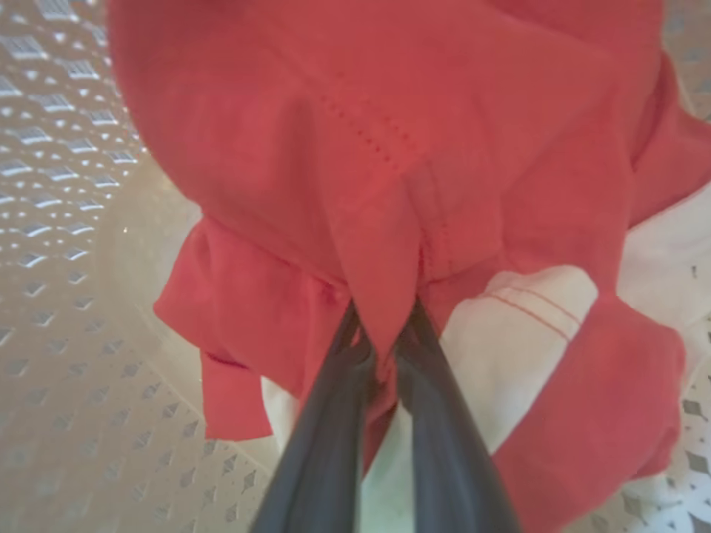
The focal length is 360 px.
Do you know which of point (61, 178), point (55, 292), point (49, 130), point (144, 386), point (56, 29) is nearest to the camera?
point (56, 29)

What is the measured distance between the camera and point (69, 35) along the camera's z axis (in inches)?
3.62

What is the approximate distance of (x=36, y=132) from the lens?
0.113 m

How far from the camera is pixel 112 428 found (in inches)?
6.92

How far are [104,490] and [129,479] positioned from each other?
1.2cm

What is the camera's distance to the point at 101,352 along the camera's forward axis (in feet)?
0.591

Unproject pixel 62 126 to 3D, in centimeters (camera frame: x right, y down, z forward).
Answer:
(-9.0, -4.3, 11.7)

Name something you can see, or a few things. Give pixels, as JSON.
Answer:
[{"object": "red clothing", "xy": [370, 148]}]

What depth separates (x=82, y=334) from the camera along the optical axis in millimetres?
175

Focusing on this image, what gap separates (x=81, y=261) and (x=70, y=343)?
0.036 m

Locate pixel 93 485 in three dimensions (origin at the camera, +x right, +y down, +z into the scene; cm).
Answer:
(-10.7, 9.0, 15.8)

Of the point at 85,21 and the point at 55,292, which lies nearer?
the point at 85,21

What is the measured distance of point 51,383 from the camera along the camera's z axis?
16.1cm

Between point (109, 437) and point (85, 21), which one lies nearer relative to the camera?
point (85, 21)

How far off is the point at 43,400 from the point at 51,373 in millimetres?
11

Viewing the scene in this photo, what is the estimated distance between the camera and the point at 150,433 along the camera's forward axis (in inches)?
7.40

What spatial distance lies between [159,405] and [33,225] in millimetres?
103

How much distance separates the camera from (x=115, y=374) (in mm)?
183
